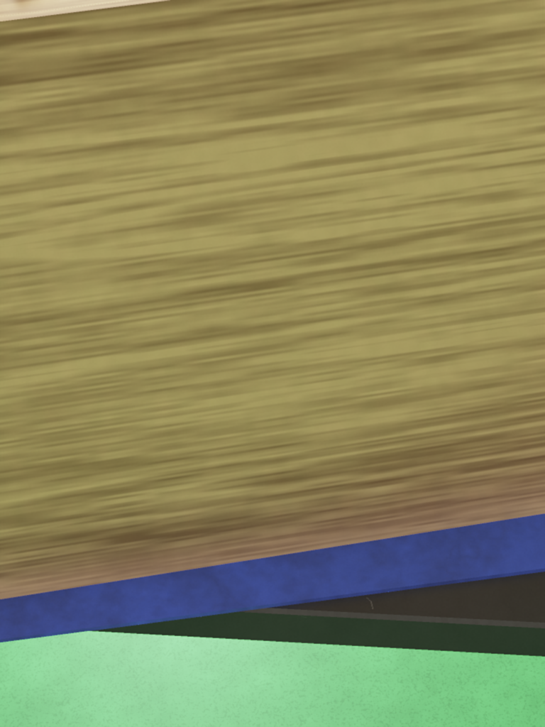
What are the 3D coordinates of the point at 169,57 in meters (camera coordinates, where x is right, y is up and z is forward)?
(-0.041, 0.121, 0.592)

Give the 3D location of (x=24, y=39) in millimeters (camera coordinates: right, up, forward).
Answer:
(-95, 125, 577)

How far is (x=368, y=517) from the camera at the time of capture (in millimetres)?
791

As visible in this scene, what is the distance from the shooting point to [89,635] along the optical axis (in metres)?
1.610

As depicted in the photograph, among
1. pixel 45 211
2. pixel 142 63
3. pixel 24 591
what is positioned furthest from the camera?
pixel 24 591

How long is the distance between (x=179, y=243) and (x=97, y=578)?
22.0cm

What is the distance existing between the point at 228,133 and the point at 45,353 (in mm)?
138

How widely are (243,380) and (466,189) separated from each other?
5.56 inches

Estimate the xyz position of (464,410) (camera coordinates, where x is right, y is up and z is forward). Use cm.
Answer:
(9.6, -2.4, 75.0)

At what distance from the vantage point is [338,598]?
0.779m

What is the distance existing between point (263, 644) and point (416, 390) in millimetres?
904

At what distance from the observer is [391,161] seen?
2.107 ft

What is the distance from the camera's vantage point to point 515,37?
61.2cm

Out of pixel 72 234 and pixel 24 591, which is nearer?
pixel 72 234

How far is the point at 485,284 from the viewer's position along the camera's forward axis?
69.7 cm

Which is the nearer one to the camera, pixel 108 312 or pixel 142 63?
pixel 142 63

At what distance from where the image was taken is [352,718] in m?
1.515

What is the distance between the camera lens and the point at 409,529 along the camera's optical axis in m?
0.803

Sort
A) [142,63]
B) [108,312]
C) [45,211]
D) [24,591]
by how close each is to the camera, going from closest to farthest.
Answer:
[142,63], [45,211], [108,312], [24,591]

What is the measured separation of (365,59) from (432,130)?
1.87 inches

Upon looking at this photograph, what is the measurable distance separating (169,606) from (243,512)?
6.2 cm

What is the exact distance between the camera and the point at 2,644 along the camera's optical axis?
1.607 metres
